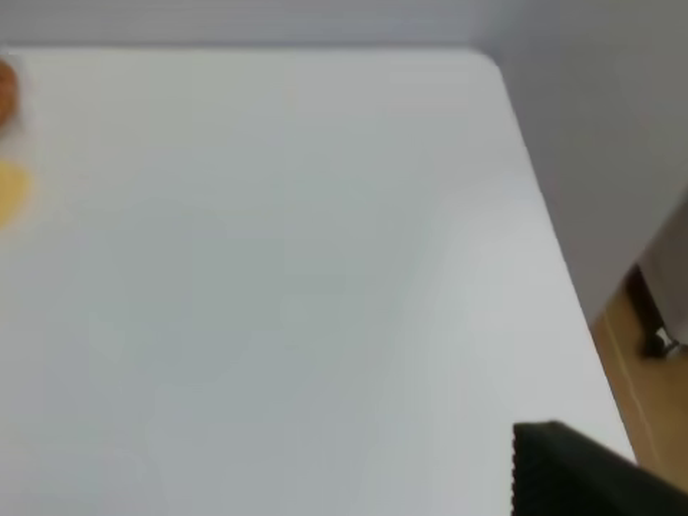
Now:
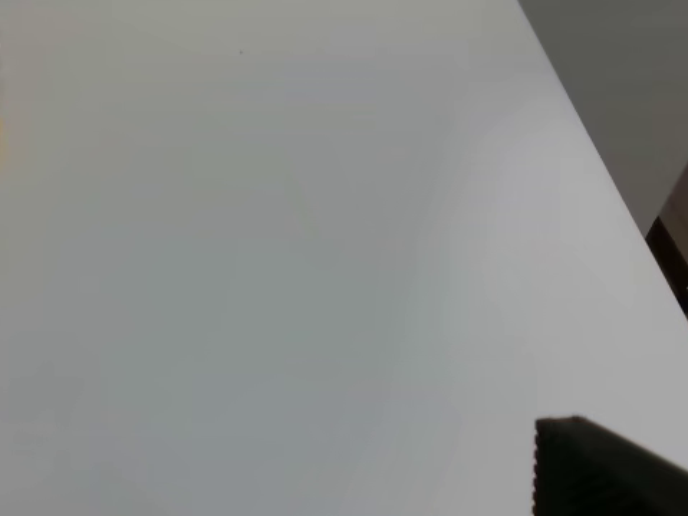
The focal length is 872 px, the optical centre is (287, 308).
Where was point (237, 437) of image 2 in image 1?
[212, 484]
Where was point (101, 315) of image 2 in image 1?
[105, 363]
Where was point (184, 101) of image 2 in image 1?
[195, 166]
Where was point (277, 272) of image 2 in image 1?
[262, 336]
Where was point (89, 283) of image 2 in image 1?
[97, 332]
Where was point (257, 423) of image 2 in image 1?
[231, 473]
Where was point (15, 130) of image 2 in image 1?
[42, 180]
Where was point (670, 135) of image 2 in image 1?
[641, 209]
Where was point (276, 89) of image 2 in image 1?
[277, 162]
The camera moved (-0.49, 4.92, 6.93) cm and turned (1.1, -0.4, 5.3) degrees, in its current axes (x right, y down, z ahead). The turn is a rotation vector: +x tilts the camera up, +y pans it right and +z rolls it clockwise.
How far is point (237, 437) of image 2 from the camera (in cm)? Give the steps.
In image 1: (212, 484)
Lens distortion: small
With the camera's turn undone = (212, 484) rotated by (-1.1, 0.4, -5.3) degrees = (235, 507)
Shift in y = 507 - 437 = 70 px
Pixels from centre = 507 - 308 = 199 px
Depth = (focal length × move down - pixels from centre × move ahead) / shift = (872 × 4.92 - 199 × 6.93) / 70 = (4290.24 - 1379.07) / 70 = 2911.17 / 70 = 41.6 cm
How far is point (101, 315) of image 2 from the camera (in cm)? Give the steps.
In image 1: (105, 363)
Lens distortion: small
With the camera's turn undone = (105, 363) rotated by (-1.1, 0.4, -5.3) degrees = (118, 396)
Shift in y = 396 - 315 = 81 px
Pixels from centre = 396 - 308 = 88 px
Depth = (focal length × move down - pixels from centre × move ahead) / shift = (872 × 4.92 - 88 × 6.93) / 81 = (4290.24 - 609.84) / 81 = 3680.4 / 81 = 45.4 cm
